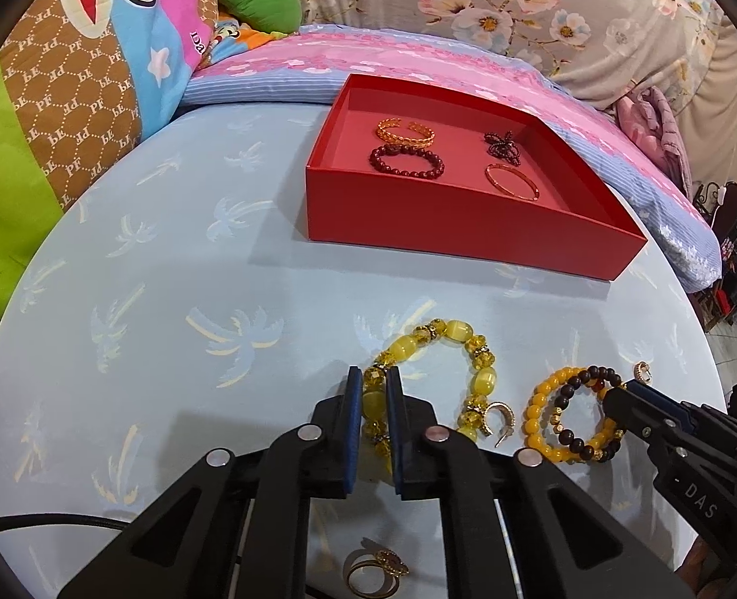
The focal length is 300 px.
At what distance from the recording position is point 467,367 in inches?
5.43

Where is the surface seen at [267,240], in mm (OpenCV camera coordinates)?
(-61, -35, 171)

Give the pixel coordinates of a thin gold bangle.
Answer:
(512, 182)

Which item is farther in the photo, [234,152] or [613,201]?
[234,152]

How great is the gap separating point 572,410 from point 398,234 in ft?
0.459

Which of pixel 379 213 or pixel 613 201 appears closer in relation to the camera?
pixel 379 213

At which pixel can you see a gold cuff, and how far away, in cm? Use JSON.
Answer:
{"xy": [406, 131], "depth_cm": 28.5}

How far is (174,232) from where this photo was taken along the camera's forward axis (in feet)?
0.546

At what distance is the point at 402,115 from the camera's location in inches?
12.19

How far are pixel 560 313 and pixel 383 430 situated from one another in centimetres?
13.4

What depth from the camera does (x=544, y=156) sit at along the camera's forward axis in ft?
0.920

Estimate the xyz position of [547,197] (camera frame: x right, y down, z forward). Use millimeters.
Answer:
(178, -101, 248)

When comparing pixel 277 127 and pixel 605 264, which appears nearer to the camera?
pixel 605 264

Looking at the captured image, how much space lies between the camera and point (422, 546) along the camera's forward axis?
0.088 m

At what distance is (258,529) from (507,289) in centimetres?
17.3

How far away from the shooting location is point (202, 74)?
313 millimetres

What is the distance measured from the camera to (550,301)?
16.9 cm

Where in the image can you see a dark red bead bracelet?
(406, 161)

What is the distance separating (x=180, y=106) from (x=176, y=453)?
0.436 metres

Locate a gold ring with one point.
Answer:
(376, 573)

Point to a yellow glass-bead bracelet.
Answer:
(442, 366)

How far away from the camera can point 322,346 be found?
136 millimetres

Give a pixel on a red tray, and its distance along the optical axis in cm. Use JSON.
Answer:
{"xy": [446, 224], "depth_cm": 15.6}
